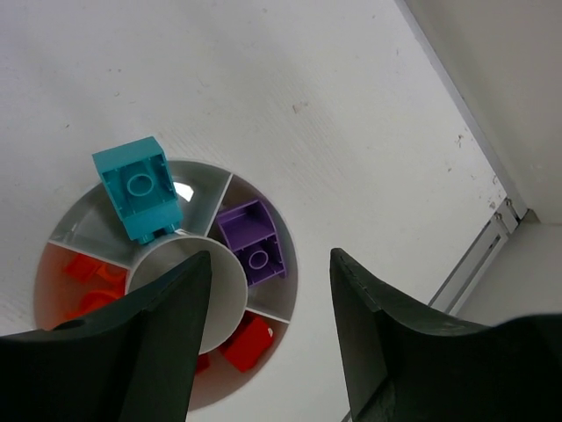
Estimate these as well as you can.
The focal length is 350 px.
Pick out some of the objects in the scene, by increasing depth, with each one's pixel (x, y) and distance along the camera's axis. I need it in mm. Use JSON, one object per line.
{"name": "teal toy block", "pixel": [135, 177], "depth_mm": 171}
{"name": "round white divided container", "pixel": [91, 227], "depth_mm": 196}
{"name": "red toy block", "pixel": [82, 267], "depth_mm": 203}
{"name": "purple toy block", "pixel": [248, 229], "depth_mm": 219}
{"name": "red toy block", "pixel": [253, 337], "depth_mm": 220}

